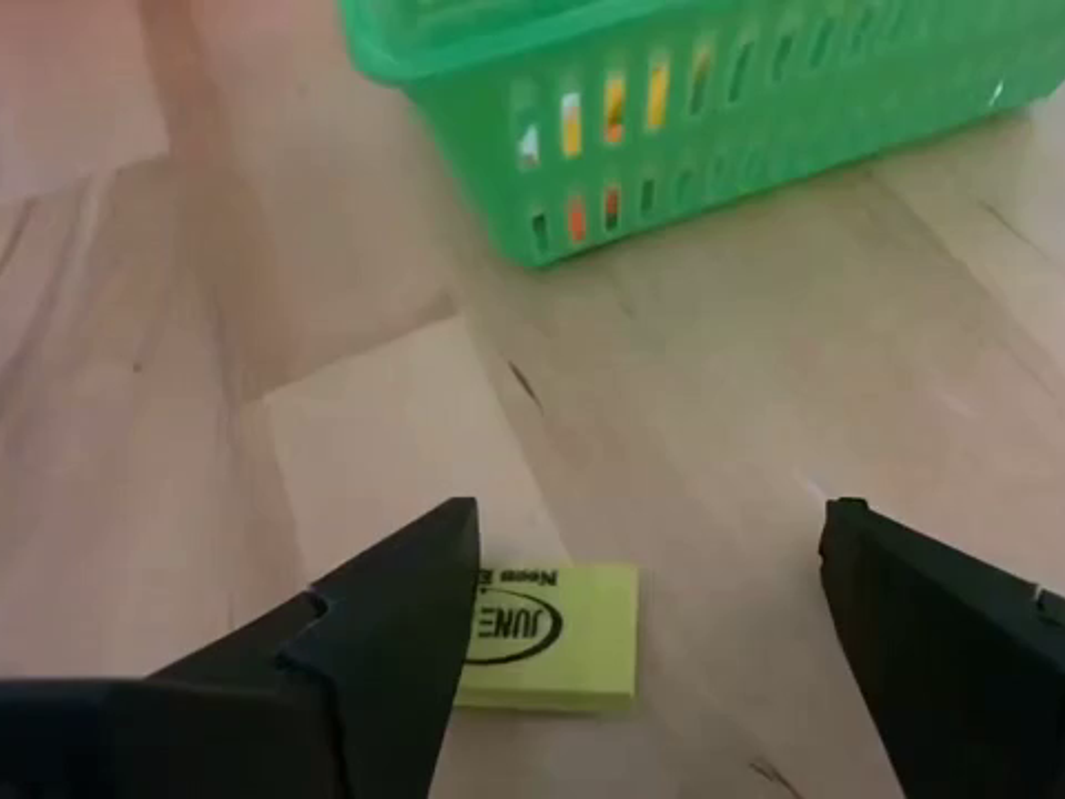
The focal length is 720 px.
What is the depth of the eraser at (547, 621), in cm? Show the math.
True size ≈ 2.1 cm
Edges: (546, 710), (549, 566)
Size in the image = sqrt((549 - 546)^2 + (710 - 566)^2) = 144 px
Distance = focal length * true size / size in the image = 720 * 2.1 / 144 = 10.5 cm
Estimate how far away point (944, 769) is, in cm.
7.6
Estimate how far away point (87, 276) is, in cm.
15.2
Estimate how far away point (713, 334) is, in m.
0.14
